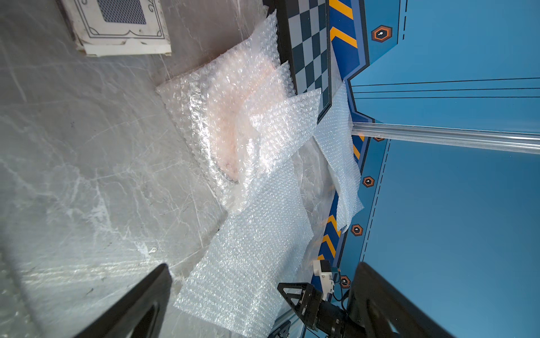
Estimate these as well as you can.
Question: Lateral offset, tool tip to the bubble wrap at column 229, row 293? Roughly is fine. Use a full sentence.
Answer: The lateral offset of the bubble wrap at column 229, row 293 from the gripper fingertips is 6cm left.

Question: Quick check: fingertips to the bubble wrap at column 229, row 293, along the approach axis, how far? Roughly is fine. Use a full sentence.
Answer: The axial distance from the jaws to the bubble wrap at column 229, row 293 is 14cm.

Question: Which direction, up or down in its own view, must the hand go to point right at the bubble wrap at column 229, row 293? Use a full sentence.
Answer: In the wrist camera frame, the gripper points at the bubble wrap at column 229, row 293 by going down.

